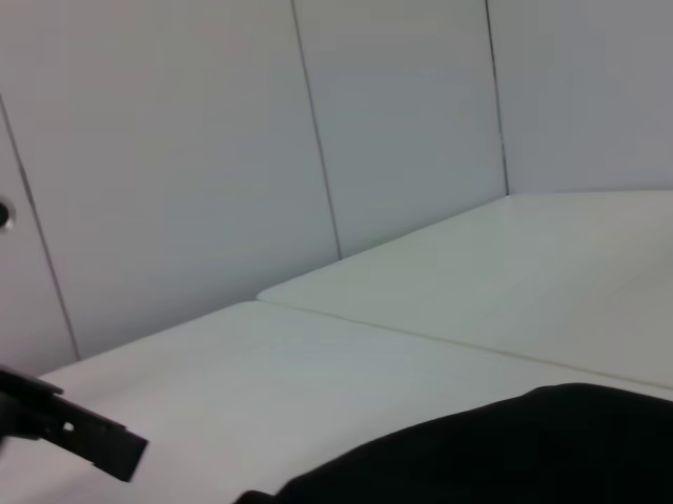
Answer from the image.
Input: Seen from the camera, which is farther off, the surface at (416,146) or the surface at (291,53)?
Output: surface at (416,146)
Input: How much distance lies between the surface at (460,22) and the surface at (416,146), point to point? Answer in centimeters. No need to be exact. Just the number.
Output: 22
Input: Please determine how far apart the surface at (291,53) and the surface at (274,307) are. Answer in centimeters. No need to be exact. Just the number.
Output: 35
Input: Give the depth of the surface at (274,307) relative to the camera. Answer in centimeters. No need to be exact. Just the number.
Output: 77
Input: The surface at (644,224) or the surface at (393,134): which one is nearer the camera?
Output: surface at (644,224)
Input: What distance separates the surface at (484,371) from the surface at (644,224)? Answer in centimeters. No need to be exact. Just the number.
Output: 45
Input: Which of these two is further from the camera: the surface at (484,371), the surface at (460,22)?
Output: surface at (460,22)
